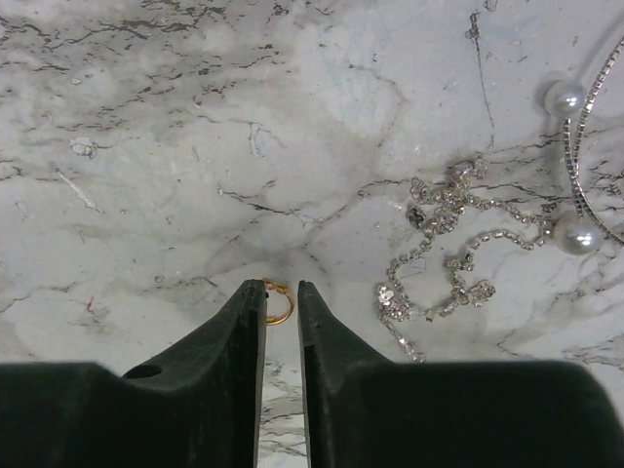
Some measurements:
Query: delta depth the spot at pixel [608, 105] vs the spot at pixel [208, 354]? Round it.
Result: 0.06 m
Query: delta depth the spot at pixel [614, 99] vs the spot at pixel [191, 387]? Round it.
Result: 0.09 m
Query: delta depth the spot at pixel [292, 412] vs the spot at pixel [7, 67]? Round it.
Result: 0.08 m
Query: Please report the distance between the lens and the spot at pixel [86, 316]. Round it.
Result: 0.17 m
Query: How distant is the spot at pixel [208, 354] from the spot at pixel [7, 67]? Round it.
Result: 0.12 m
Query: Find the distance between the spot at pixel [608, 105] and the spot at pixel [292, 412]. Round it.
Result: 0.18 m
